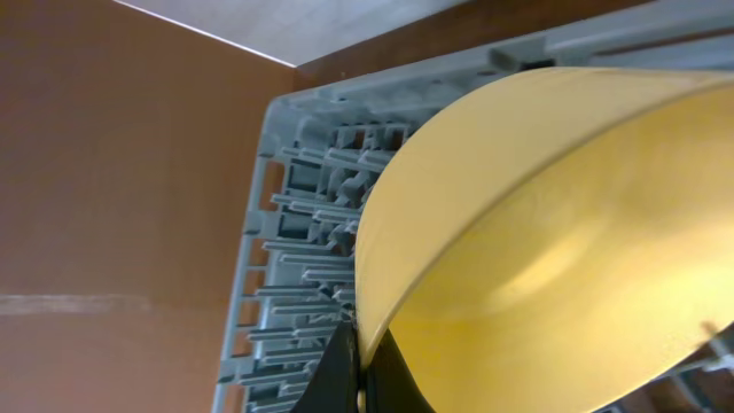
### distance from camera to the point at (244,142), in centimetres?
63.3 centimetres.

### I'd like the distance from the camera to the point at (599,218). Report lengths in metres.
The depth is 0.139 metres.

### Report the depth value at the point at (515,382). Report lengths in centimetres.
14.7 centimetres or so.

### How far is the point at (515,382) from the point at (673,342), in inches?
approx 2.3 inches

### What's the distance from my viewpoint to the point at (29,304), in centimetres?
Looks like 49.8 centimetres.

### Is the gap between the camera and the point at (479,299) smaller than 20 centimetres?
Yep

